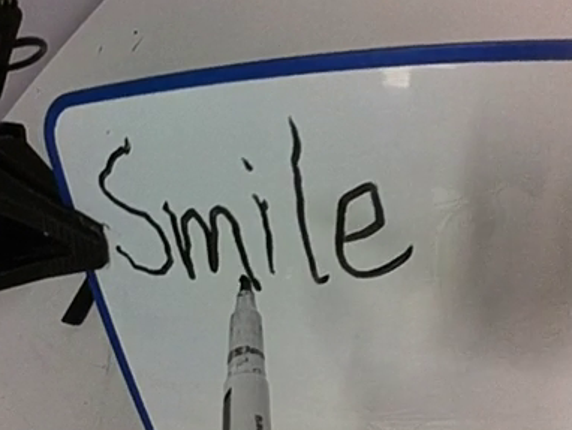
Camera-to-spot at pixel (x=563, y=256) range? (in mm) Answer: 147 millimetres
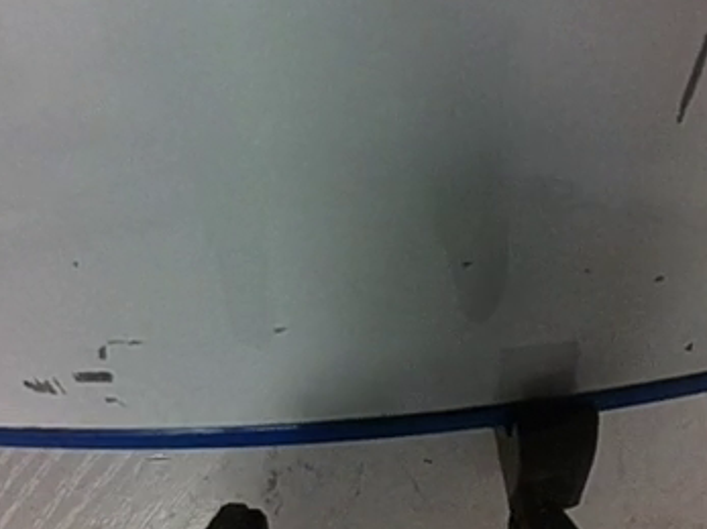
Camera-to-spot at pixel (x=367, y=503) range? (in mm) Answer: 137 millimetres
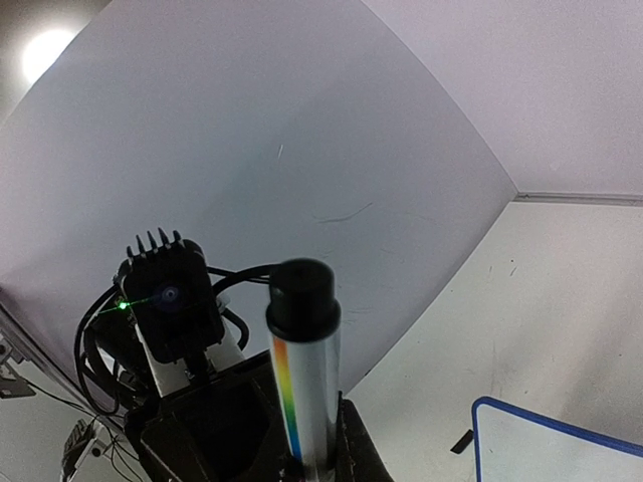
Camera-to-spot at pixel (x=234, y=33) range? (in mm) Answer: 596 millimetres
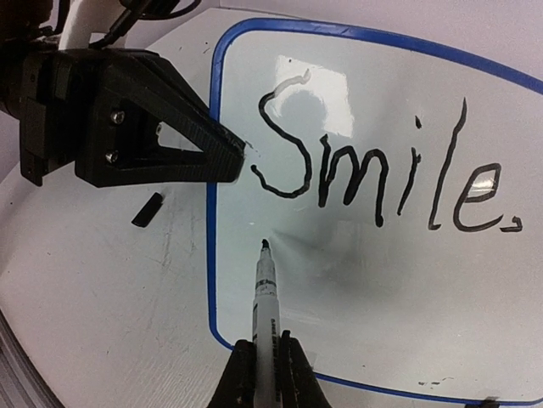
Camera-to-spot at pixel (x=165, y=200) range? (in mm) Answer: 301 millimetres
